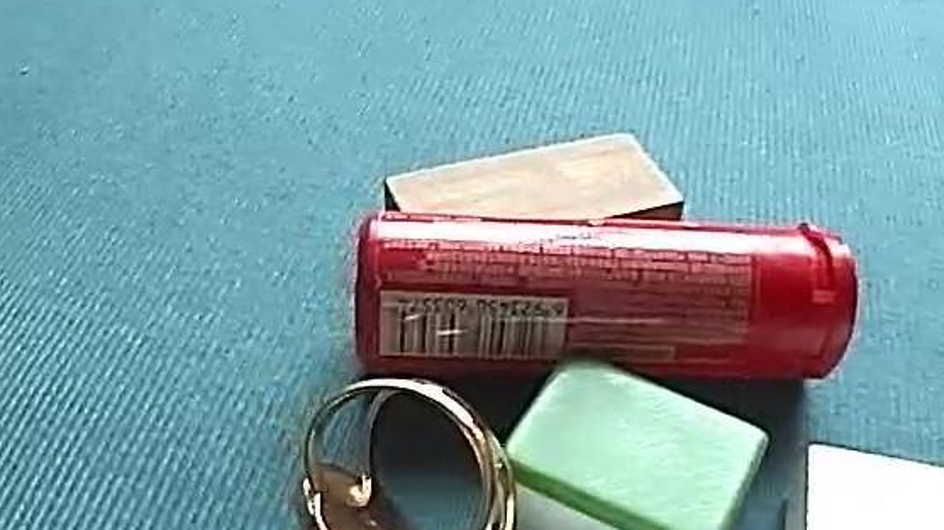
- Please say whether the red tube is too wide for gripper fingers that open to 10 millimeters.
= yes
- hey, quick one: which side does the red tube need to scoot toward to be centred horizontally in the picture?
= left
